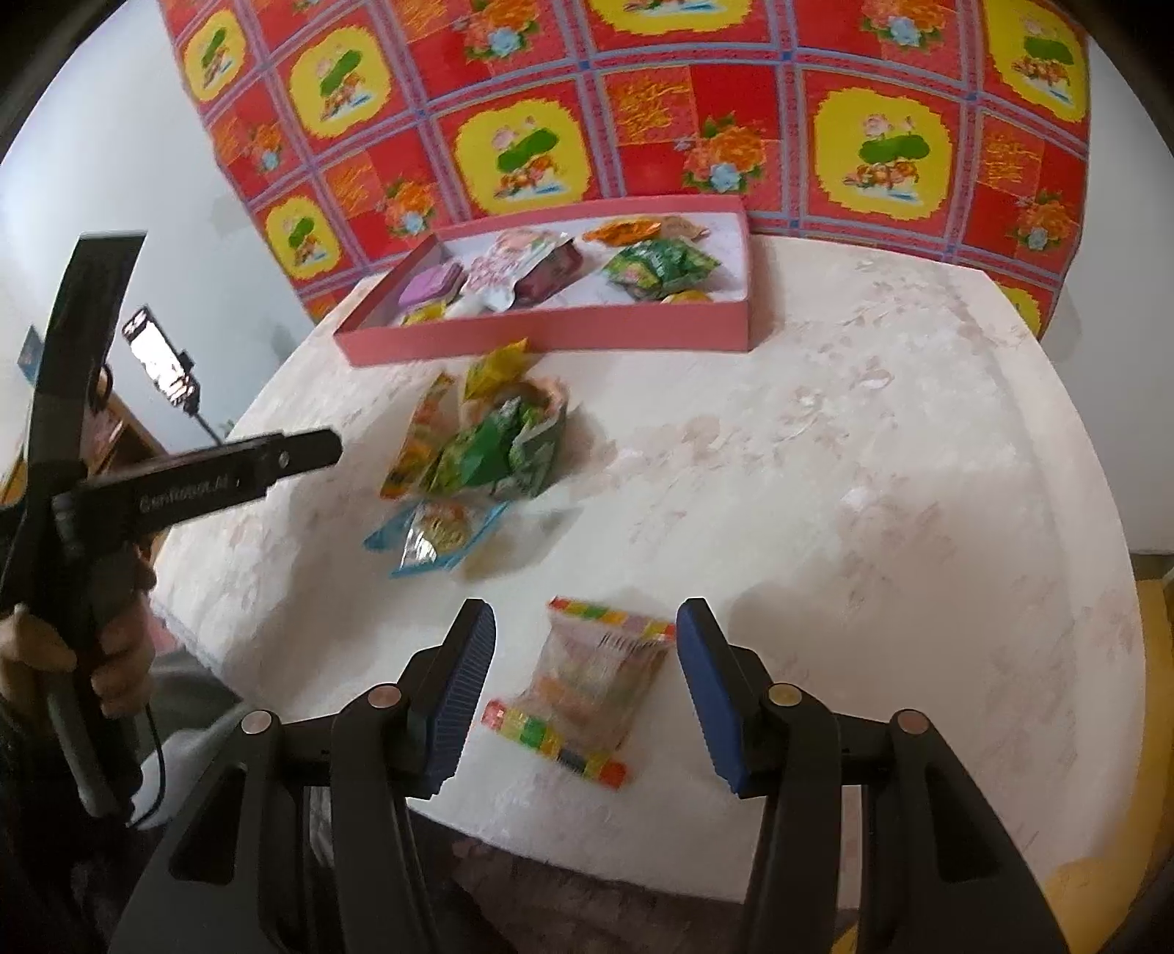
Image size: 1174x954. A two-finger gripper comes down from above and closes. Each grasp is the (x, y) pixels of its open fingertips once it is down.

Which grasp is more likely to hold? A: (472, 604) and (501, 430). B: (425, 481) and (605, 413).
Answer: A

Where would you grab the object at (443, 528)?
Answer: [[397, 531], [591, 494]]

